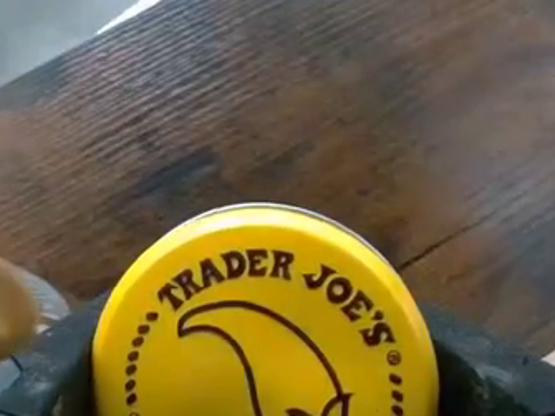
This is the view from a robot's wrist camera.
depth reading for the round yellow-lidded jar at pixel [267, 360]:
75 mm.
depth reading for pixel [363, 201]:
215 mm.
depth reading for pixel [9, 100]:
218 mm.
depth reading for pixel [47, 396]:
60 mm.
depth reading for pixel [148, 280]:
75 mm.
